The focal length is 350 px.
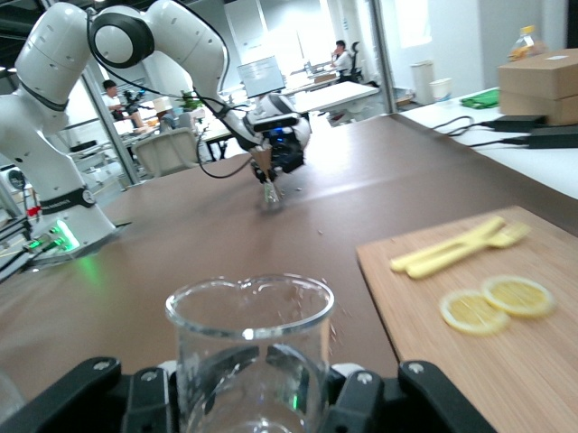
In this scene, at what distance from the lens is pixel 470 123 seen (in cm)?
102.0

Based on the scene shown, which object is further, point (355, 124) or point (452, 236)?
point (355, 124)

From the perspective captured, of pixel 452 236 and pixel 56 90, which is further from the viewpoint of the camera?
pixel 56 90

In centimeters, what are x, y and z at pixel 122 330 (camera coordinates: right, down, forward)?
(-24.8, 16.6, 51.0)

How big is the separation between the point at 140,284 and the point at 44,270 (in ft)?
1.280

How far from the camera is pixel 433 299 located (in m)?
0.369

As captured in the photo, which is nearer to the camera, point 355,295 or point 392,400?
point 392,400

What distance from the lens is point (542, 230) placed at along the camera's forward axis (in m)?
0.428

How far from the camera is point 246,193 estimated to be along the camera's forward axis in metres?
0.978

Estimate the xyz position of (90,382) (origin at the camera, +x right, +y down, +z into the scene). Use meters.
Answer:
(-0.055, 0.045, 0.095)

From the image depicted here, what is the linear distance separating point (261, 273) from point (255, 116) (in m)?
0.419

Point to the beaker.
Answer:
[247, 348]

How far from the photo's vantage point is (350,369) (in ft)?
0.411

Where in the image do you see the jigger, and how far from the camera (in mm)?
(268, 188), 844 mm

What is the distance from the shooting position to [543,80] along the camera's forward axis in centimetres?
79.1

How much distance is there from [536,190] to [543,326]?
33.7cm

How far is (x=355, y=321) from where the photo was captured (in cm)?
39.8

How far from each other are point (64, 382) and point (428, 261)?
1.302ft

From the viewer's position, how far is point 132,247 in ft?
2.710
